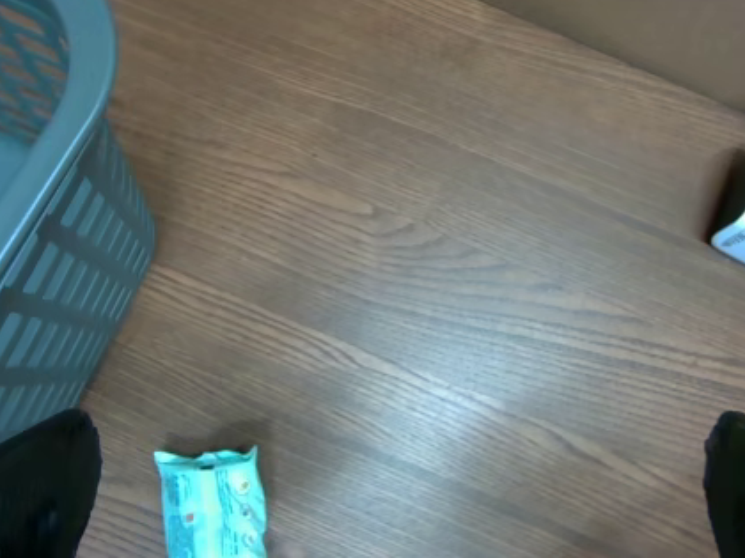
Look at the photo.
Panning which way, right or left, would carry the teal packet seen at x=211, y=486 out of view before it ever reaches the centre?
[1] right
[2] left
1
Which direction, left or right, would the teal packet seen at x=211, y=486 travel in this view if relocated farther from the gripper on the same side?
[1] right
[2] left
2
